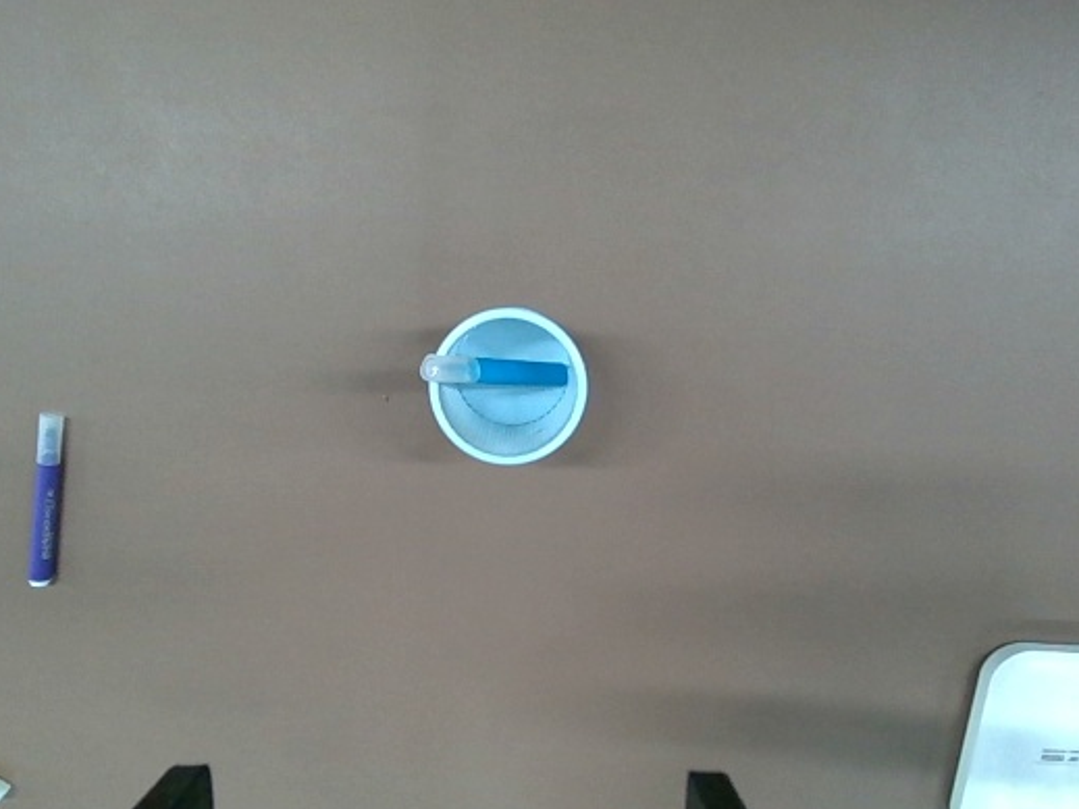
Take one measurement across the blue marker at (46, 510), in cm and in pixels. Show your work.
Actual size ≈ 13.0 cm
Edge pixels: (42, 586), (53, 413)
Apparent size = √((53 - 42)² + (586 - 413)²) = 173 px
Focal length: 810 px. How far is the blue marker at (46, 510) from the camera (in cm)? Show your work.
Distance from the camera = focal length · actual size / apparent size = 810 · 13.0 / 173 = 60.9 cm
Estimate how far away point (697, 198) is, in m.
0.524
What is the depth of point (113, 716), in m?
0.635
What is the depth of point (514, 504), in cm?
58.1
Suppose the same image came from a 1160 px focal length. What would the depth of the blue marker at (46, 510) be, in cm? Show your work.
Distance from the camera = focal length · actual size / apparent size = 1160 · 13.0 / 173 = 87.2 cm
